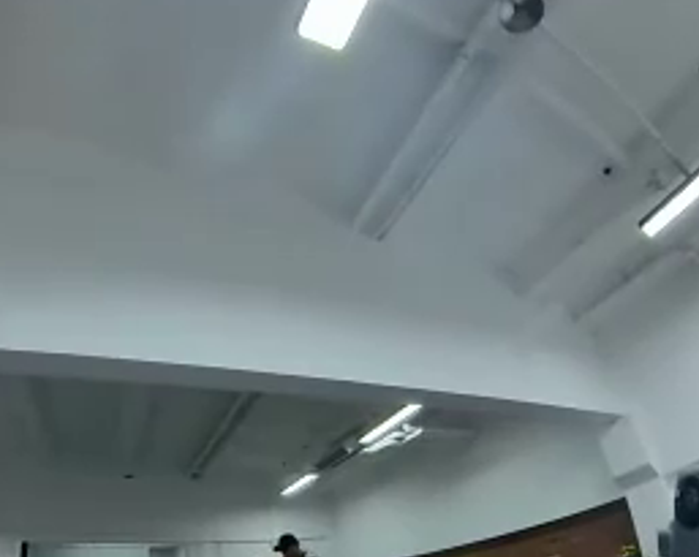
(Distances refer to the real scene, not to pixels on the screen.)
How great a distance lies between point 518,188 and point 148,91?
2.64 metres

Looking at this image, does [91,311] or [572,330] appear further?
[572,330]

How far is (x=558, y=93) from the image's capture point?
274.9 centimetres

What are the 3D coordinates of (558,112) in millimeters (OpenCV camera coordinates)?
(1422, -1152, 2853)

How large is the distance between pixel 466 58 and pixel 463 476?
4.66 meters

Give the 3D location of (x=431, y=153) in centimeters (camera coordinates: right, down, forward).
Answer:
(51.6, -78.4, 272.6)

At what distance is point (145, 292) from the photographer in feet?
6.13

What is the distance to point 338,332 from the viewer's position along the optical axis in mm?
2342

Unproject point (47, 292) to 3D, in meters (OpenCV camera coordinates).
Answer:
(-1.378, -0.015, 1.597)

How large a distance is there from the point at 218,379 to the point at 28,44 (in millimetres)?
2234

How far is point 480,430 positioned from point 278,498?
3.46 metres

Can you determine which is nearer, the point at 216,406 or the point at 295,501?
the point at 216,406

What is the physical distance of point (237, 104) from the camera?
2.49 m

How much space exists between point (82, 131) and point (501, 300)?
3.37 metres

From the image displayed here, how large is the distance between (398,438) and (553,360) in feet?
6.83

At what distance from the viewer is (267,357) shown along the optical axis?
197.1 centimetres

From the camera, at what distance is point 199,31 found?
216.0cm

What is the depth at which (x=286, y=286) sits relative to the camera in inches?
93.69

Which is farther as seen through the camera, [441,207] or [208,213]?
[441,207]

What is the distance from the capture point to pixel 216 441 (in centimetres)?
505.1

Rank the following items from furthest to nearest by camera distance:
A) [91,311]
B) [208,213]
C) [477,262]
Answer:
[477,262], [208,213], [91,311]

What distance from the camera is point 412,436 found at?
4771 millimetres

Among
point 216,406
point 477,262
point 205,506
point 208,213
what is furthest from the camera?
point 205,506
